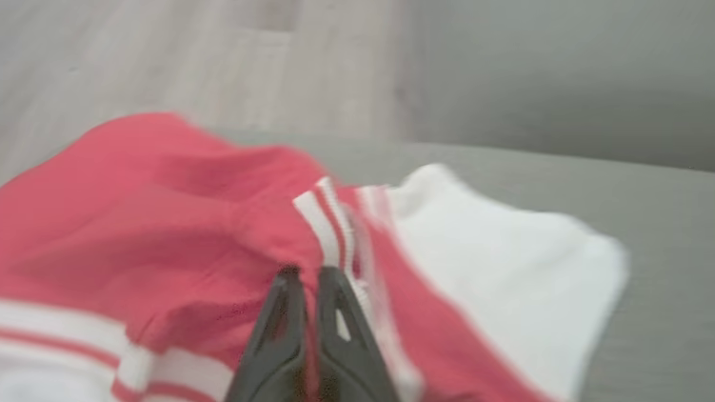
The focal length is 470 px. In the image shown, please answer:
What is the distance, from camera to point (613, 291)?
0.25 meters

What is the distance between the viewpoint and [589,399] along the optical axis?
8.16 inches

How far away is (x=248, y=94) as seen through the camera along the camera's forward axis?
923 mm

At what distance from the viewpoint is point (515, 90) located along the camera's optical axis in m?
0.51

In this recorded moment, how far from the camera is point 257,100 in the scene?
3.013 ft

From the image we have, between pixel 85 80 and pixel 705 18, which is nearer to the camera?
pixel 705 18

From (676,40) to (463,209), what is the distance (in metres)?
0.38

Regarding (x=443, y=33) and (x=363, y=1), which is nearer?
(x=443, y=33)

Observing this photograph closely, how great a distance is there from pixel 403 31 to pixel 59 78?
29.87 inches

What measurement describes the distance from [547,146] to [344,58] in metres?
0.63

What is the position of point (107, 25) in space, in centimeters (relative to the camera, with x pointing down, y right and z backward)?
(-40.2, -56.9, -102.8)

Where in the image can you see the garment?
[127,239]

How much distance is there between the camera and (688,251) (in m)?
0.28

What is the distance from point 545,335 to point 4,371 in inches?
9.16

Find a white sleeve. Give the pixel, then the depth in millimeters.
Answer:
(506, 278), 247 millimeters

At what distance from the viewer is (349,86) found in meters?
0.98

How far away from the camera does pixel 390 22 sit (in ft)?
3.83

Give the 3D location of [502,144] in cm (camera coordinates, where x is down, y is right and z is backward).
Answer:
(-6.0, 15.4, -52.8)

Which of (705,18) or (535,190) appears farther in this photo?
(705,18)
